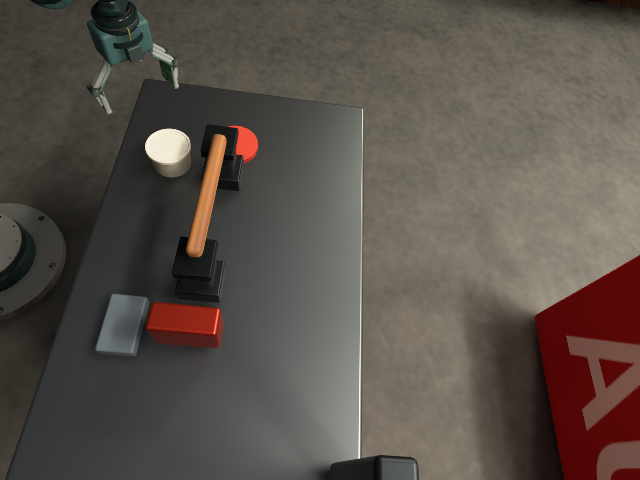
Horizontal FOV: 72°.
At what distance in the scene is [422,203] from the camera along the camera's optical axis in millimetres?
2371

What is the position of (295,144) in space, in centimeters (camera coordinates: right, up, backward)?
(-7.2, 28.1, -129.8)

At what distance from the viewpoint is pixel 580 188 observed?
2566mm

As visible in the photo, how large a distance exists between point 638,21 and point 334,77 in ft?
8.609

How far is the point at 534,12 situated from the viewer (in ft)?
10.982

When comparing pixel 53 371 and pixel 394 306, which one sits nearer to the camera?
pixel 53 371

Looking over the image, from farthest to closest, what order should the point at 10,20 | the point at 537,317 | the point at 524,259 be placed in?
the point at 10,20, the point at 524,259, the point at 537,317

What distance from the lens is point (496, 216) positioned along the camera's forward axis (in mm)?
2393

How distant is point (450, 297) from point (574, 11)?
109.26 inches

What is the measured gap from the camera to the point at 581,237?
2.399 metres

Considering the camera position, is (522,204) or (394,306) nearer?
(394,306)

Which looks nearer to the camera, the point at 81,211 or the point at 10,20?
the point at 81,211

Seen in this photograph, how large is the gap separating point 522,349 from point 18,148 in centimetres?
264.8

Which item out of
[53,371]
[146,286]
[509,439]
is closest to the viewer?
[53,371]

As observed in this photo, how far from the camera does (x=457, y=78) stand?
113.47 inches

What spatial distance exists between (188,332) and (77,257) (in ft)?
4.599

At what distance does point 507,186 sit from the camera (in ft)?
8.212

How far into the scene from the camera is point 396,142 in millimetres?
2553

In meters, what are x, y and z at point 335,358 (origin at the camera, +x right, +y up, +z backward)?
(0.036, -0.273, -1.016)

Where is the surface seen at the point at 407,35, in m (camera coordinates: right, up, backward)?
(0.601, 1.405, -3.025)

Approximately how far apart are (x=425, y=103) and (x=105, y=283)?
2.268 m

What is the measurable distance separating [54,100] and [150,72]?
0.533 meters

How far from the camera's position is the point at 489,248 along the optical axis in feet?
7.513
